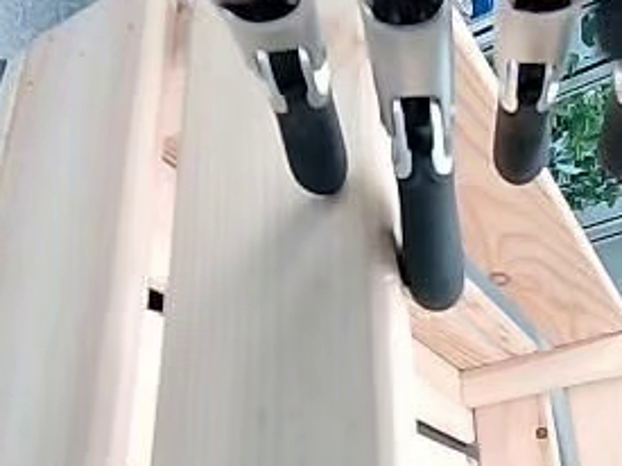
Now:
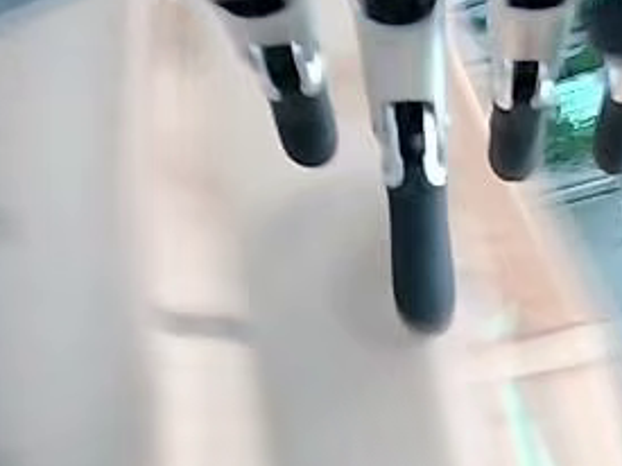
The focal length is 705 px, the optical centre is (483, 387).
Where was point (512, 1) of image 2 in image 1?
on the gripper
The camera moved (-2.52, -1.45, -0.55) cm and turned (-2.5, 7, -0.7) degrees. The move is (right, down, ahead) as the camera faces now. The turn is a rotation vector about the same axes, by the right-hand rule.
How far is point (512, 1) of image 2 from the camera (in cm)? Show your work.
Same point in image 1: it moves with the camera, so can't triangulate
Depth ≈ 11.3 cm
